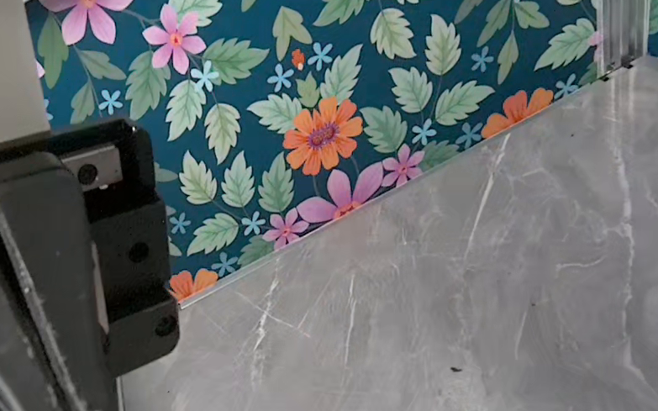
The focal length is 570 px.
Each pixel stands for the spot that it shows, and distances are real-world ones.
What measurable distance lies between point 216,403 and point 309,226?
31.6cm

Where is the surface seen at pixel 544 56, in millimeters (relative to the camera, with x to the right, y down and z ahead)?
(256, -169, 845)

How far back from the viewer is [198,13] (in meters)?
0.647

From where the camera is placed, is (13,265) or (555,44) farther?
(555,44)

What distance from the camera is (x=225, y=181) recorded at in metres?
0.744

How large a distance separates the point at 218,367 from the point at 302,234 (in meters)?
0.265

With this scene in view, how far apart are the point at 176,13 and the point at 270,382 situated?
1.283 feet

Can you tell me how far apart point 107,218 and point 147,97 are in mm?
548

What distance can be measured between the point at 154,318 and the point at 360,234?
1.814 feet

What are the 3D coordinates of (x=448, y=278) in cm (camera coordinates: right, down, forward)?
(11.2, 7.3, 61.5)

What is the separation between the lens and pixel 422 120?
817 mm

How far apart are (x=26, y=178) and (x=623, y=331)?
50.7 cm

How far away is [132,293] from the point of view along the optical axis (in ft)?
0.529

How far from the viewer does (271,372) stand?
57.7 centimetres

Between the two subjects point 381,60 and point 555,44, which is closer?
point 381,60

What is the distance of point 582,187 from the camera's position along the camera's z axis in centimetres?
66.6

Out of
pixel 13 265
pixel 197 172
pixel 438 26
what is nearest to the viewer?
pixel 13 265

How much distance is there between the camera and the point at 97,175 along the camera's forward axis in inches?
5.87

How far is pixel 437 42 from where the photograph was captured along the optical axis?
30.65 inches

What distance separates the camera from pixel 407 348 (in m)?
0.559

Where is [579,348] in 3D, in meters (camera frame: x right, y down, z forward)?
(0.195, 0.114, 0.516)

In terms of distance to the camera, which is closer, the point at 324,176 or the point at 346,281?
the point at 346,281

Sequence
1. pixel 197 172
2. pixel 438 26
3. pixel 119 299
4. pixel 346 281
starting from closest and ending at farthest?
pixel 119 299 < pixel 346 281 < pixel 197 172 < pixel 438 26
